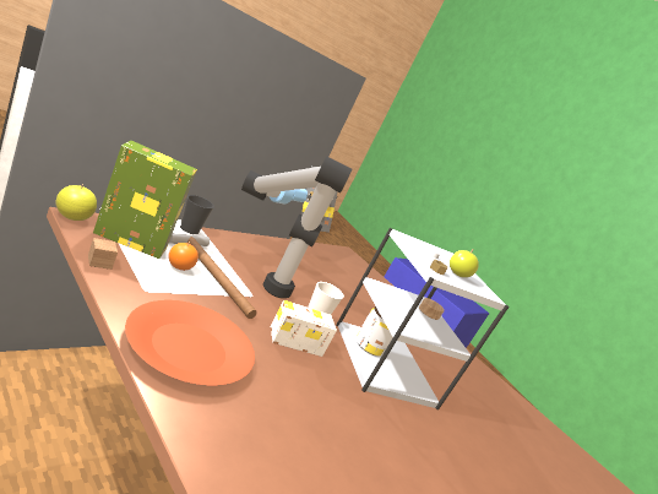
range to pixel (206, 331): 95.5cm
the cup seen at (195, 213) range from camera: 129.9cm
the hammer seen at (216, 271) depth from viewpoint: 115.7cm
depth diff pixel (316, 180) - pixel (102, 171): -38.7cm
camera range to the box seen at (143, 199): 107.5cm
